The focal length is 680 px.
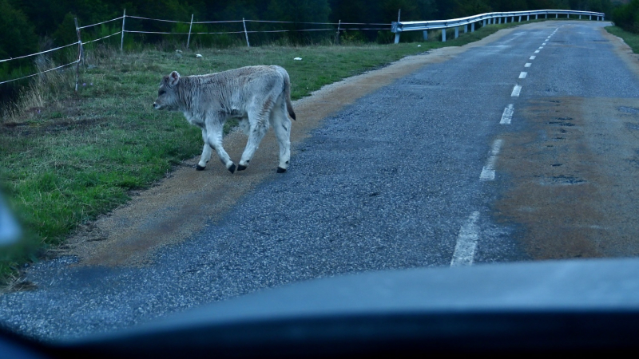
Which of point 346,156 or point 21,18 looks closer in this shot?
point 346,156

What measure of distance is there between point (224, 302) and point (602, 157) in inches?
303

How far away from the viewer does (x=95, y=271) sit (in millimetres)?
5188

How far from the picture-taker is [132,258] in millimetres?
5484

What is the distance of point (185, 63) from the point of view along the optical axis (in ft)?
59.0

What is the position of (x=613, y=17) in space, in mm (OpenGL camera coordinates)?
(23588, 13062, -54406)

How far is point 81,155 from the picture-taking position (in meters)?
8.73

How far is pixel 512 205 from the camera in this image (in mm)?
6637

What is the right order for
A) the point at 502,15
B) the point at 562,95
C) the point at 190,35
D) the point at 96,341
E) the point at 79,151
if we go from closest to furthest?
1. the point at 96,341
2. the point at 79,151
3. the point at 562,95
4. the point at 190,35
5. the point at 502,15

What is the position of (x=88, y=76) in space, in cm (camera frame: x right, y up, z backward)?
(-519, 232, -1520)

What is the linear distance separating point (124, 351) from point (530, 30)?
1657 inches

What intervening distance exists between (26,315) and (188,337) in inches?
126

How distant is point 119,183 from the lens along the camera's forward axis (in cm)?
762

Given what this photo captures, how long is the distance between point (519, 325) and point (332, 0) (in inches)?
2119

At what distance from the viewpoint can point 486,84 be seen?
15.6 metres

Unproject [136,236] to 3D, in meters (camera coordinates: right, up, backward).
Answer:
(-1.62, -0.51, -6.03)

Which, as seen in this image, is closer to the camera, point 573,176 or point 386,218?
point 386,218

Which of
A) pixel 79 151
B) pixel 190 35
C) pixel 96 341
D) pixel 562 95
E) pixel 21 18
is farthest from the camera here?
pixel 21 18

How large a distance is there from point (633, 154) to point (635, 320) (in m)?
8.07

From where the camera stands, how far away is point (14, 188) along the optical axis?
709cm

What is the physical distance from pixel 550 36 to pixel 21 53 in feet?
83.6

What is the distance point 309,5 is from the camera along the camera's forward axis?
43469mm
